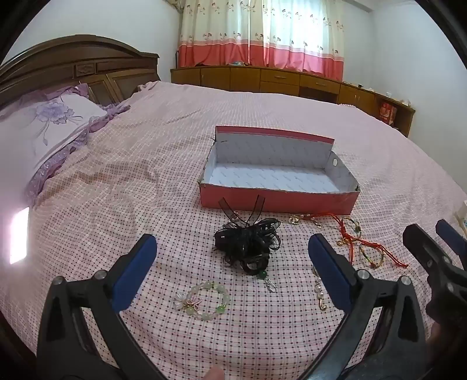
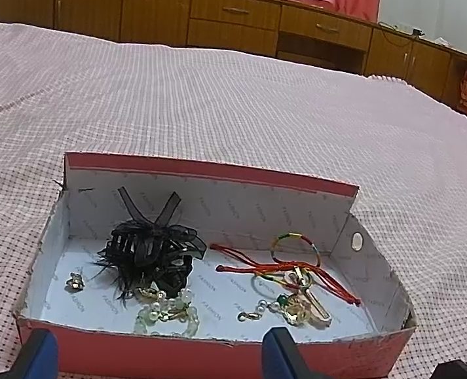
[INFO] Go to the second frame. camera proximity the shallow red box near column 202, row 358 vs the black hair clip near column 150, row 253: the shallow red box
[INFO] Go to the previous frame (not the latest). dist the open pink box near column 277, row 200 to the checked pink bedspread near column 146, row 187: 232 millimeters
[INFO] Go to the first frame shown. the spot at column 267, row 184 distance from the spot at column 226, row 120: 374 millimeters
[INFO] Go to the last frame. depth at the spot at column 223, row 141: 589 millimeters
